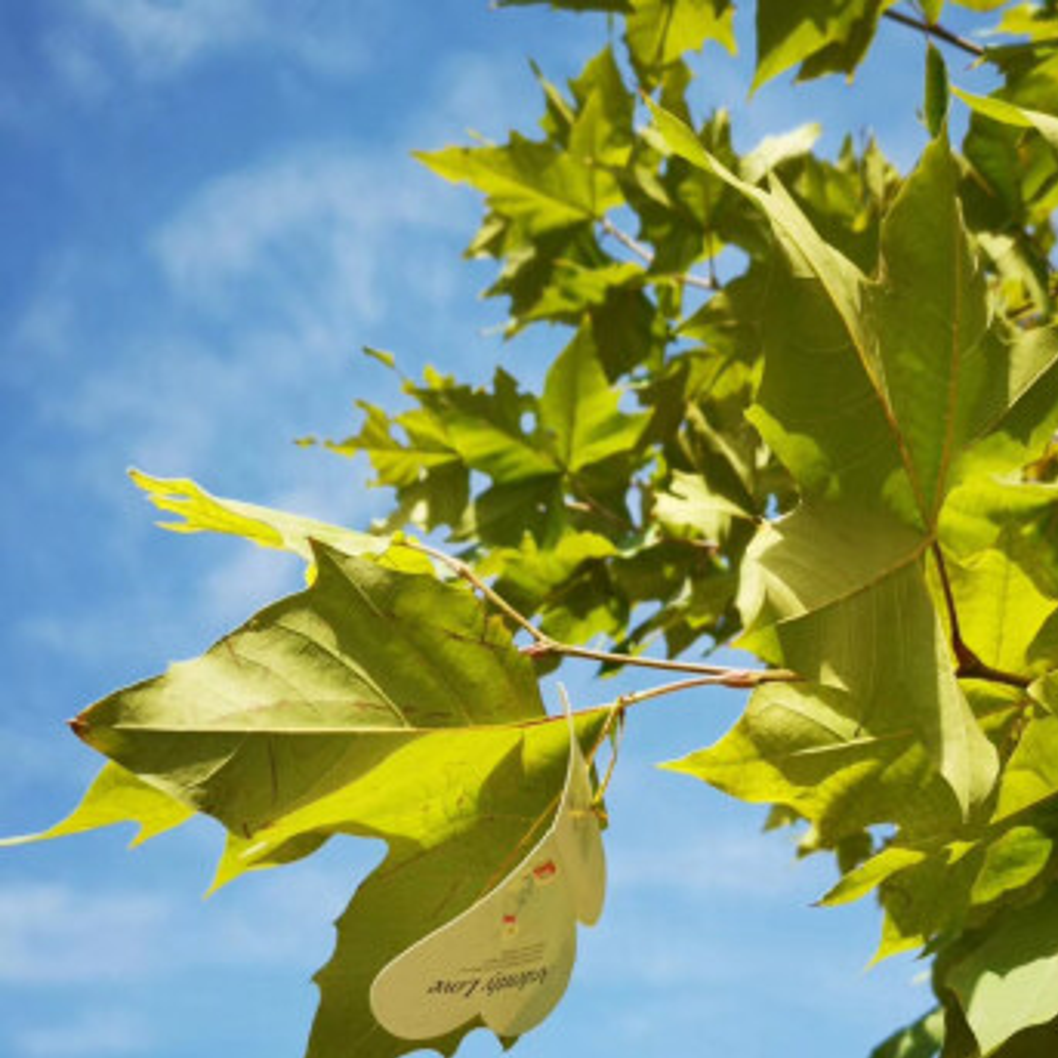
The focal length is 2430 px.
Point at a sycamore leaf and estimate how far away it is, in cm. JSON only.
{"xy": [316, 695], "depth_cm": 64.5}
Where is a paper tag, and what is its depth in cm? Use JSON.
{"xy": [507, 936], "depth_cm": 65.9}
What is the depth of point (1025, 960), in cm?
67.3
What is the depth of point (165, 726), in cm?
62.0
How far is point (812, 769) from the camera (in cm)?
68.1
